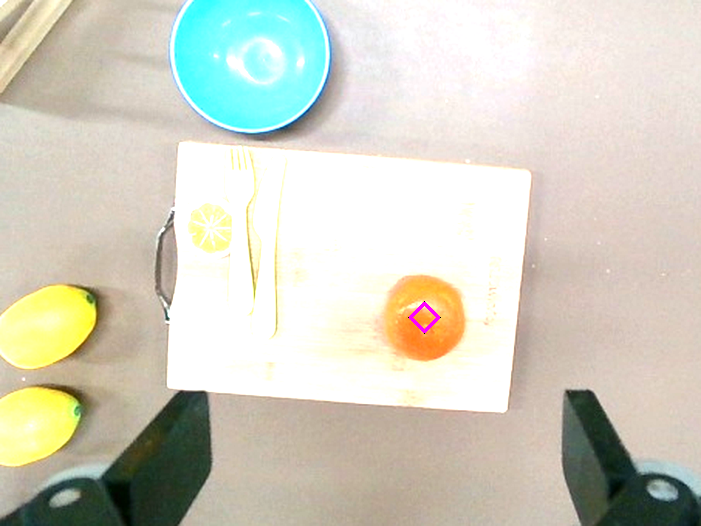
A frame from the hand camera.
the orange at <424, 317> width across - 2.8 inches
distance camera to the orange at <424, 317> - 20.2 inches
